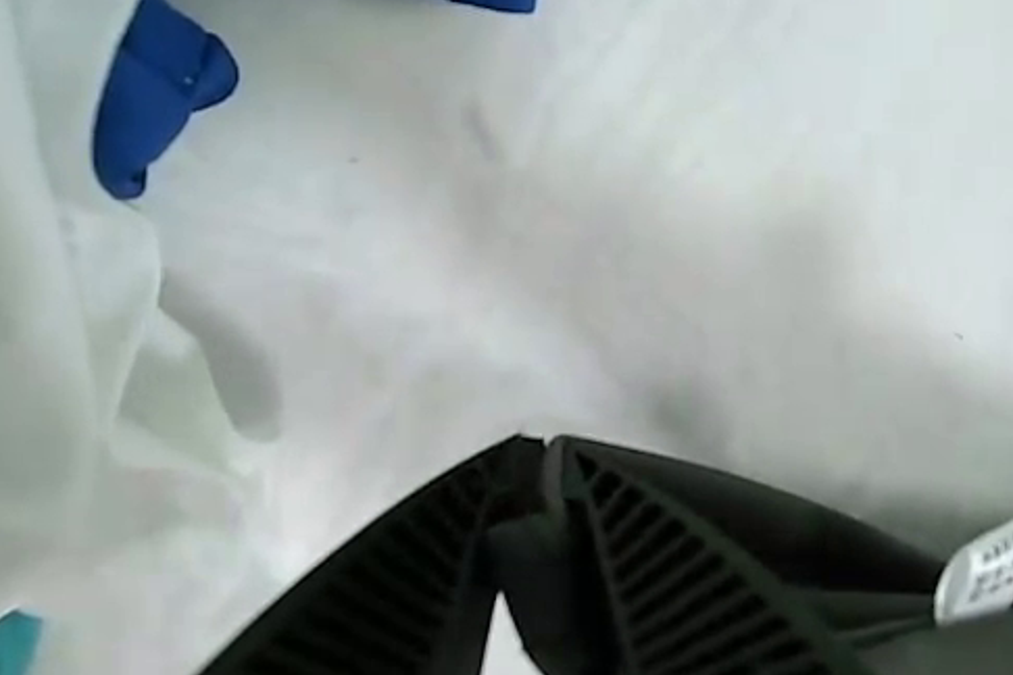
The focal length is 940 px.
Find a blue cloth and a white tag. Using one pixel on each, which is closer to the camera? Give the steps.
Blue cloth: pixel (171, 71), depth ≈ 12.3 cm
White tag: pixel (982, 582), depth ≈ 16.0 cm
Comparison: 12.3 < 16.0
Closer: blue cloth
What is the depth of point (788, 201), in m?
0.16
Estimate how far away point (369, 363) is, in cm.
16.8
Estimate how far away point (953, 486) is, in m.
0.18
